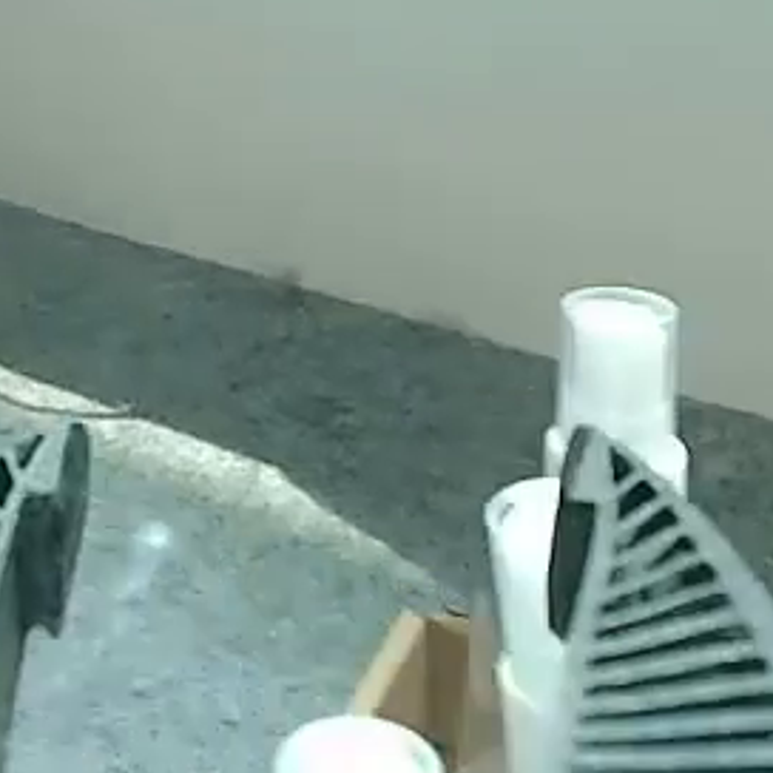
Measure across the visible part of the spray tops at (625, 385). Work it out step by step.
True size ≈ 1.9 cm
Edges: (558, 385), (677, 385)
Size in the image = 677 − 558 = 119 px
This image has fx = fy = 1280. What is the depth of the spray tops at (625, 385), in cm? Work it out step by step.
Depth = focal length × true size / size in the image = 1280 × 1.9 / 119 = 20.4 cm
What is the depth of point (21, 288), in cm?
47.4
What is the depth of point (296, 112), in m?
0.44
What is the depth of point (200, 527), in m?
0.37
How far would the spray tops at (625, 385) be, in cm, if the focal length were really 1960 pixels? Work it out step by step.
Depth = focal length × true size / size in the image = 1960 × 1.9 / 119 = 31.3 cm
